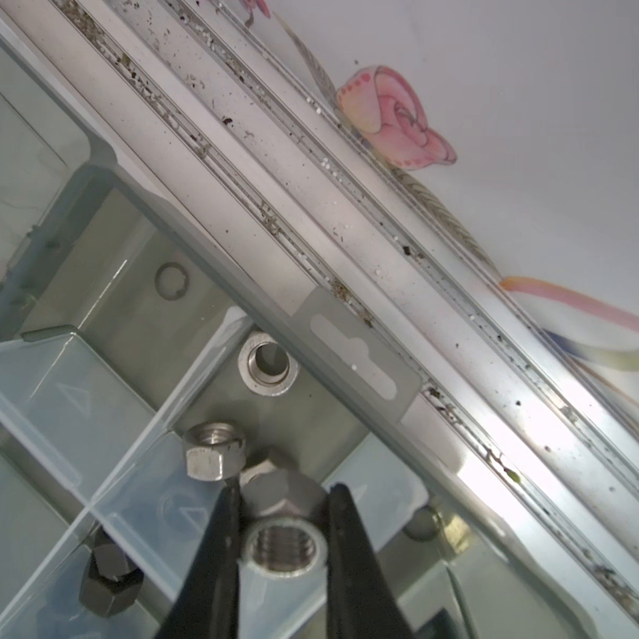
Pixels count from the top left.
Question: In comparison with the collared nut at 269,368, is the divider at 135,460 positioned left or right in the photo?
Answer: left

Question: Identify which of the threaded silver nut at 283,546 and the hex nut at 214,449 is closer to the gripper's fingertips.
Answer: threaded silver nut

Question: In this wrist-camera image, is the collared nut at 269,368 farther from the camera than the threaded silver nut at 283,546 or closer to it?
Answer: farther

Question: Would the domed nut at 283,486 be close enough for the gripper fingertips to reach if they can move at most 29 mm in a straight line? True or false?
Answer: True

Question: Vertical direction only, in the image: which way is the threaded silver nut at 283,546 from the collared nut at 269,368, up or down?
Answer: down

